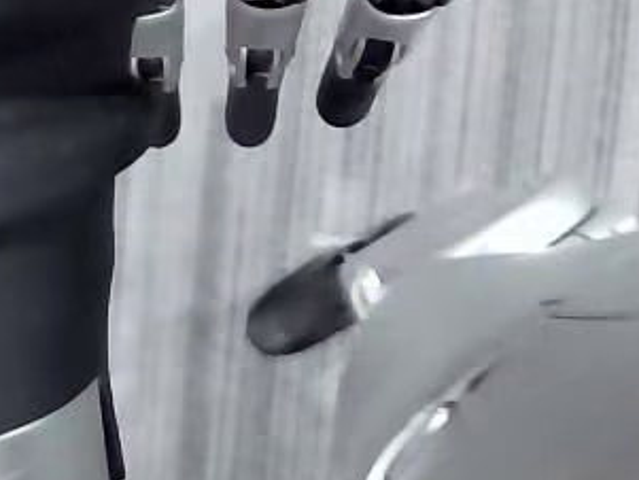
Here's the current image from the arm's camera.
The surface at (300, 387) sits 59.0 cm from the camera.
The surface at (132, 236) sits 61.2 cm from the camera.
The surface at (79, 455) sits 6.1 cm from the camera.
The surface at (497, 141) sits 61.1 cm from the camera.
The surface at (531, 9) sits 62.6 cm from the camera.
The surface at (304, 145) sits 61.4 cm from the camera.
